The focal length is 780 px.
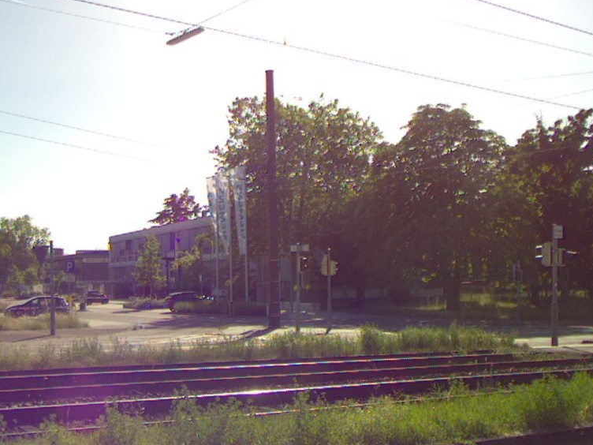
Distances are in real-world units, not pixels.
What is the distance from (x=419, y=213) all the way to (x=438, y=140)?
5624mm

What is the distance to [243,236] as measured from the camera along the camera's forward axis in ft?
203

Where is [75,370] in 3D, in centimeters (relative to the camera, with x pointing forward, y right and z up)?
(1194, -353, -227)

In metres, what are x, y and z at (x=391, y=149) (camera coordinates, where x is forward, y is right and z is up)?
(51.37, 5.72, 4.36)

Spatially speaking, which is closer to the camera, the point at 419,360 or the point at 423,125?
the point at 419,360

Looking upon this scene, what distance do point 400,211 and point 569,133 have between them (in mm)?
10957

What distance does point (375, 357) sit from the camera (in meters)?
16.4

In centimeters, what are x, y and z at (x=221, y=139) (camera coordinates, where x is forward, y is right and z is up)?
(6598, -640, 670)

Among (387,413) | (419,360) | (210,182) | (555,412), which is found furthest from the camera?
(210,182)

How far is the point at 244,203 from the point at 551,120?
23887mm

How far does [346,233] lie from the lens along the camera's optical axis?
53936 mm

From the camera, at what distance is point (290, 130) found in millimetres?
62373

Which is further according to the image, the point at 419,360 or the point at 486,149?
the point at 486,149

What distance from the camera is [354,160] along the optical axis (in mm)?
61236

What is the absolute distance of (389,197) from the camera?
49376 mm

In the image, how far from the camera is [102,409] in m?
8.88

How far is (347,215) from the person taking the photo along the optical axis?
58263 mm

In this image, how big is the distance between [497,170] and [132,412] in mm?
47571

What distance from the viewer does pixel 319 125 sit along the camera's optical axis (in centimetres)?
6355

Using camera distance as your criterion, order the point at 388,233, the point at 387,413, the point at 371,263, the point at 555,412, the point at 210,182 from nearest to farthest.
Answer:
1. the point at 387,413
2. the point at 555,412
3. the point at 388,233
4. the point at 371,263
5. the point at 210,182

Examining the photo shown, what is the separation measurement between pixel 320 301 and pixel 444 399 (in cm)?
4856

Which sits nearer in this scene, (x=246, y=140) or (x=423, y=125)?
(x=423, y=125)

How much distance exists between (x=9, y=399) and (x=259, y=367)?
6.27 metres
